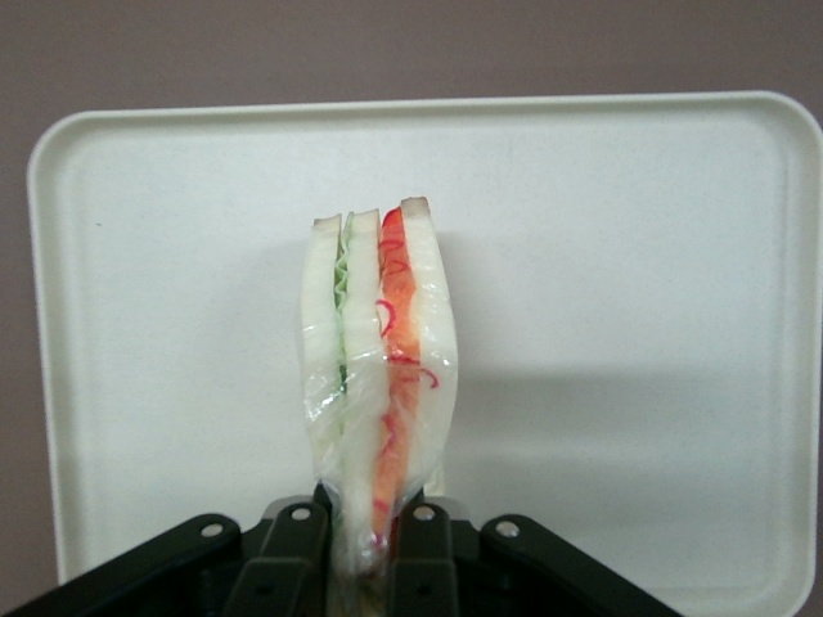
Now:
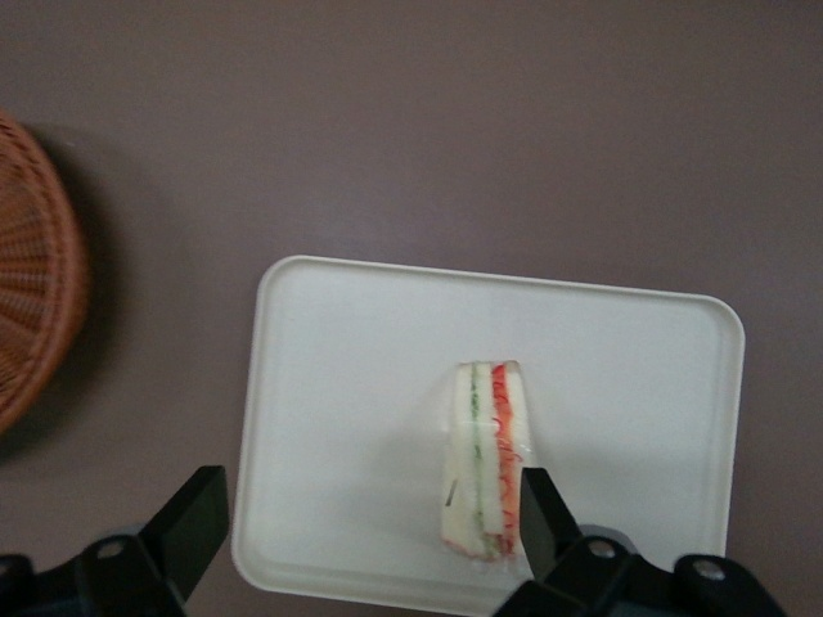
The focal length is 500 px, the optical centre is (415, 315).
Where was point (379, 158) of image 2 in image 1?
out of view
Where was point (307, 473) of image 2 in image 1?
[163, 457]
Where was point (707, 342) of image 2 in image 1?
[763, 171]
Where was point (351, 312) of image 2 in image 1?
[191, 198]
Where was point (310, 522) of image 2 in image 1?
hidden
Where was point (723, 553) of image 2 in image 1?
[810, 493]
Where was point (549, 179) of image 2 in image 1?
out of view
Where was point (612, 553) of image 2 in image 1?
on the gripper
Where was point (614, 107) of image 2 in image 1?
out of view
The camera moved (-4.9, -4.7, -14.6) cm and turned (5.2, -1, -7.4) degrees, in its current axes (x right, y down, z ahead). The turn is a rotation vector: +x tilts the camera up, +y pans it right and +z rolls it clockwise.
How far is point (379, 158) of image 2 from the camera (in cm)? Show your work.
Match in image 1: out of view, so can't triangulate
Estimated depth: about 40.4 cm
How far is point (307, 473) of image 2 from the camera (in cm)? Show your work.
Match in image 1: (163, 457)
Lens distortion: small
Without the rotation = (163, 457) rotated by (-5.2, 1, 7.4) degrees = (148, 472)
Parallax in x = 148 - 307 = -159 px
Pixels from centre = 148 - 415 = -267 px
Depth = (focal length * move right - pixels from centre * move ahead) / parallax = (500 * (-4.9) - (-267) * (-14.6)) / (-159) = (-2450 - 3898.2) / (-159) = -6348.2 / (-159) = 39.9 cm
